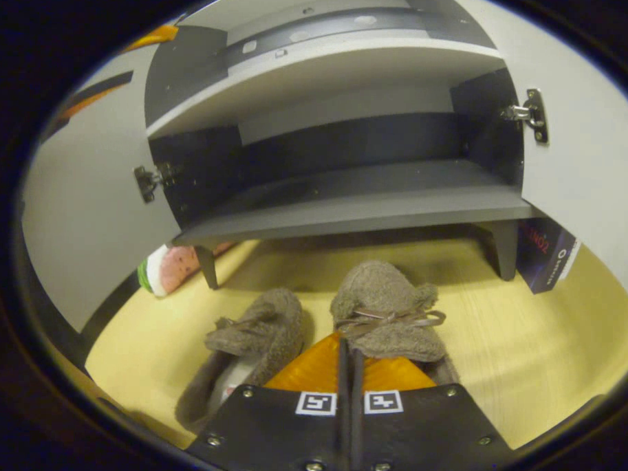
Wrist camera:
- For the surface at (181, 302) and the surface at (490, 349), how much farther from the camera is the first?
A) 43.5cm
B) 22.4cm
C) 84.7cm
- B
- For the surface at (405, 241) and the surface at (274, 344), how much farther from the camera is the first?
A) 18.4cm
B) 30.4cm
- A
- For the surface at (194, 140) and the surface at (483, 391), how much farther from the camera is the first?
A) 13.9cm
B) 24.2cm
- B
